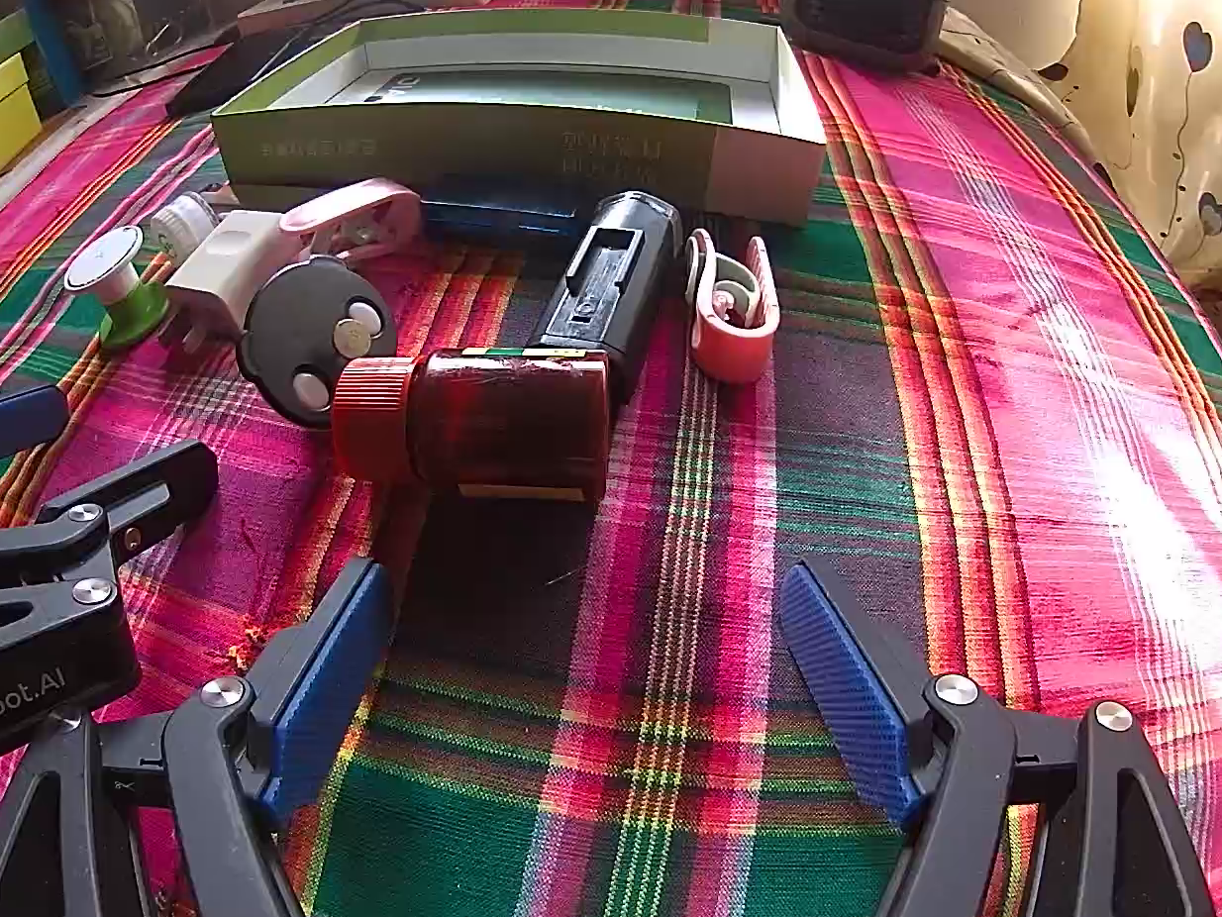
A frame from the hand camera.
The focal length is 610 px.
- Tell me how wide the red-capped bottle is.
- The breadth of the red-capped bottle is about 29 mm.
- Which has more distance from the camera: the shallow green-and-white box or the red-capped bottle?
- Of the red-capped bottle and the shallow green-and-white box, the camera is farther from the shallow green-and-white box.
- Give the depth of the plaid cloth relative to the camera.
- The plaid cloth is at a depth of 94 mm.
